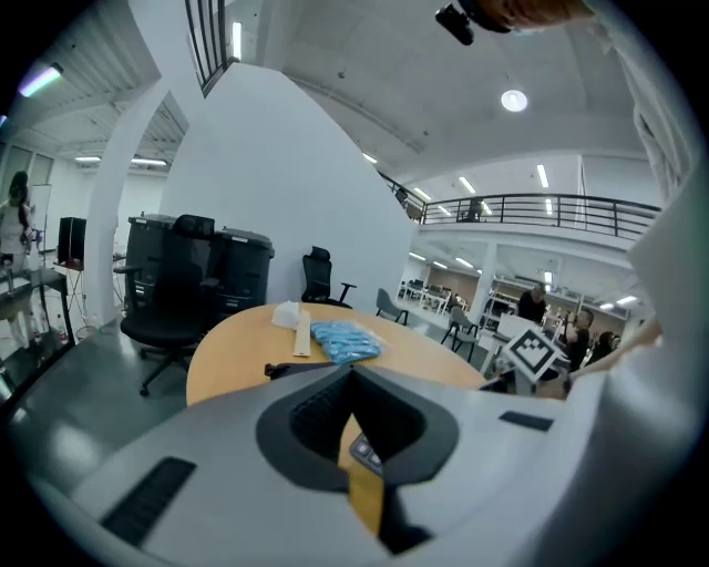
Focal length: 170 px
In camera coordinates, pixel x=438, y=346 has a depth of 0.76 m.
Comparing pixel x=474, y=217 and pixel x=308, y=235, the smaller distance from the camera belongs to pixel x=308, y=235.
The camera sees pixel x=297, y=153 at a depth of 1.79 m.
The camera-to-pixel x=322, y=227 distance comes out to 2.20 m.
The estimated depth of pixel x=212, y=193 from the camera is 1.46 m.
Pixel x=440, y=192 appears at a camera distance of 5.54 m.
